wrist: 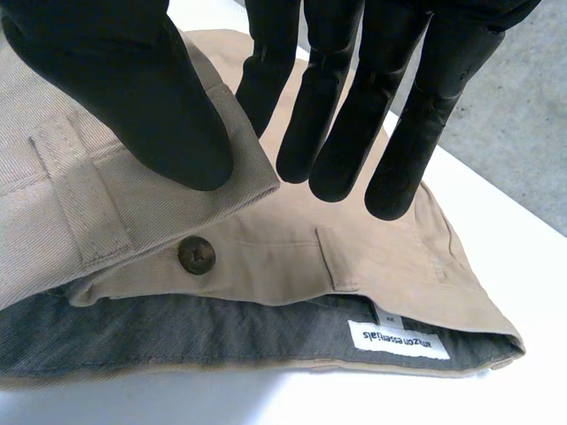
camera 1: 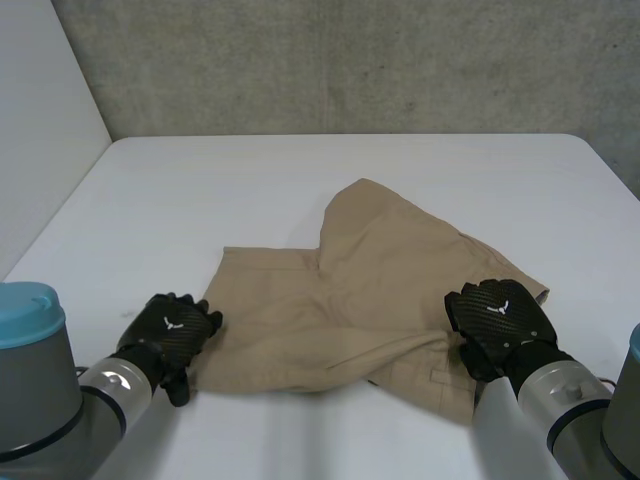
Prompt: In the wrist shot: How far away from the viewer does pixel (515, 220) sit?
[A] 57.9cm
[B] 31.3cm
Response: [A]

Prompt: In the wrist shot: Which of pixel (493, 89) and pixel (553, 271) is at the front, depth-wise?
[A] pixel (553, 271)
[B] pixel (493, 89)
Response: [A]

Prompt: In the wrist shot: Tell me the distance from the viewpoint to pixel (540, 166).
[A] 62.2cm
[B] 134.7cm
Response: [A]

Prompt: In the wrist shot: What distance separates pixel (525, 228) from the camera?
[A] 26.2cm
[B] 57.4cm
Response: [B]

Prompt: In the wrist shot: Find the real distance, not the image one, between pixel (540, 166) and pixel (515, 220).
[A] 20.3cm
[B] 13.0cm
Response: [B]

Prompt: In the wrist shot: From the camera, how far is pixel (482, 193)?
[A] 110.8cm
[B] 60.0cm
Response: [B]

